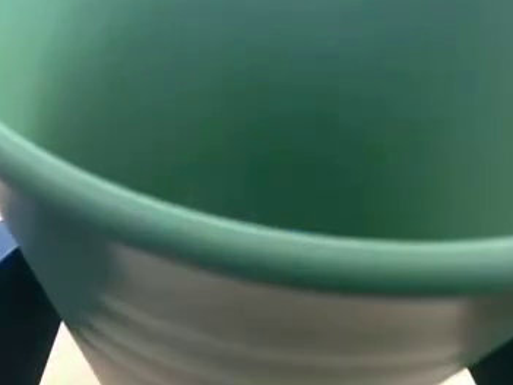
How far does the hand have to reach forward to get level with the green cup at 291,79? 0.010 m
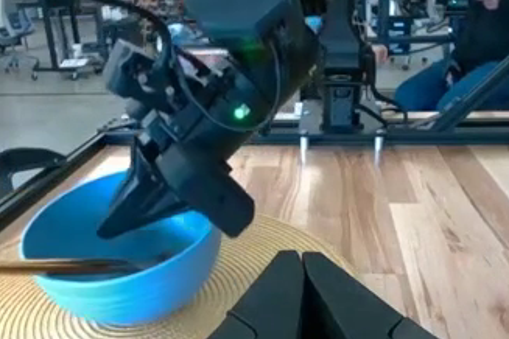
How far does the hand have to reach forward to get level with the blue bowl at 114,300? 0.195 m
